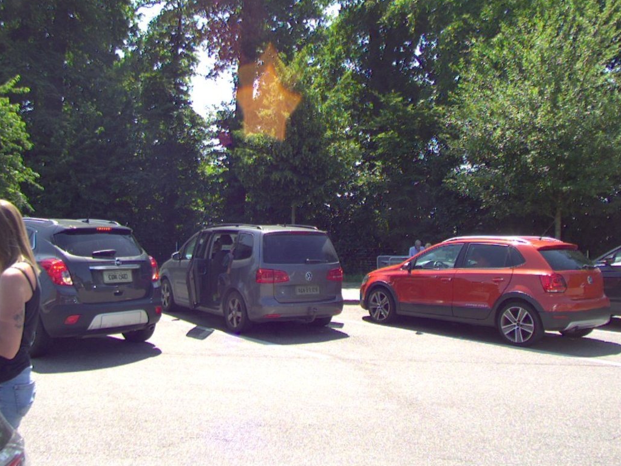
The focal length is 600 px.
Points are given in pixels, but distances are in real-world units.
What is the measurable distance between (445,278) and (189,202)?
21.1 m

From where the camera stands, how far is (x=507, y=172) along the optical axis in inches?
806

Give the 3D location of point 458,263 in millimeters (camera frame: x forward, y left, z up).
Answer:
(9534, -2188, -440)

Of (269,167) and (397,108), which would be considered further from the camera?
(397,108)

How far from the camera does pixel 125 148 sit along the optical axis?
85.5 feet

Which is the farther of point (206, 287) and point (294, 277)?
point (206, 287)

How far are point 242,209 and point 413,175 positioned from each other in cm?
742

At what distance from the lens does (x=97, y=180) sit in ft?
87.8

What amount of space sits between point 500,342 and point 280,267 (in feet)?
10.5

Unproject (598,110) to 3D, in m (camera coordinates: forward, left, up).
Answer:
(16.93, -7.38, 3.06)

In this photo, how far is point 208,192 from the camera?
92.7ft

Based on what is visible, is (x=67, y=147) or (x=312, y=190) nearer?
(x=312, y=190)

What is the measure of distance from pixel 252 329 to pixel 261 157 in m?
9.79

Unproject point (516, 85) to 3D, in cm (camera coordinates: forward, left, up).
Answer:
(1863, -590, 414)

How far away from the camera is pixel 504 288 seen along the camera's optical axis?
895cm

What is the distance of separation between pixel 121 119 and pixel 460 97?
1494cm

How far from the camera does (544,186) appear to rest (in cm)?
1835

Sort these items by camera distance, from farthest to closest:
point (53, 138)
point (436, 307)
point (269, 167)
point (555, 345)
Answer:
point (53, 138) > point (269, 167) > point (436, 307) > point (555, 345)

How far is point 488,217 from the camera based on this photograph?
24.6 metres

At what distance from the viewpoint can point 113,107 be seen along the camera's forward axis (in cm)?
2775

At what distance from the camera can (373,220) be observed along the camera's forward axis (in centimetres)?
2624

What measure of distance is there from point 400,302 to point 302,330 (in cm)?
190

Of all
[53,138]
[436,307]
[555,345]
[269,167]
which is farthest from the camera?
[53,138]
